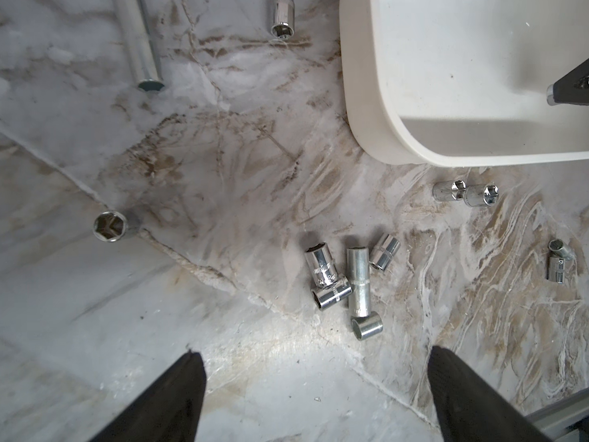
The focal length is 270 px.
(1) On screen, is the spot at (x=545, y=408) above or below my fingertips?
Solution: below
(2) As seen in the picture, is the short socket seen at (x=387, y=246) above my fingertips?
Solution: yes
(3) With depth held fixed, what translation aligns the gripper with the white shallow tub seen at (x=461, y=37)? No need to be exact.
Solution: right 5 inches / up 4 inches
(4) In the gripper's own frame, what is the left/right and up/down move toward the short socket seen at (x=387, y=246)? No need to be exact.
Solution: right 2 inches / down 1 inch
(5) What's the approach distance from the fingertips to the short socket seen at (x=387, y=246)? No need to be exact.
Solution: 4 inches
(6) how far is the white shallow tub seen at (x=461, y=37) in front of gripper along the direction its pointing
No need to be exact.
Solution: 9 inches
